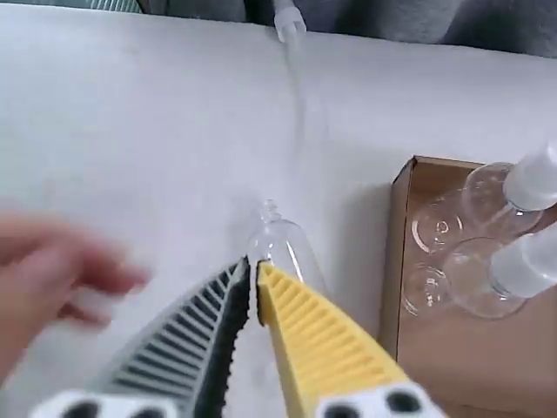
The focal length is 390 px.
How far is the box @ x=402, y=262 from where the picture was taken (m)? 0.250 metres.
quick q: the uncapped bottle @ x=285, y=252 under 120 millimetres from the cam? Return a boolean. False
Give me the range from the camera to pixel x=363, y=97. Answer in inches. 13.0 inches.
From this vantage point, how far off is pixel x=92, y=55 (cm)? 33.8 centimetres.
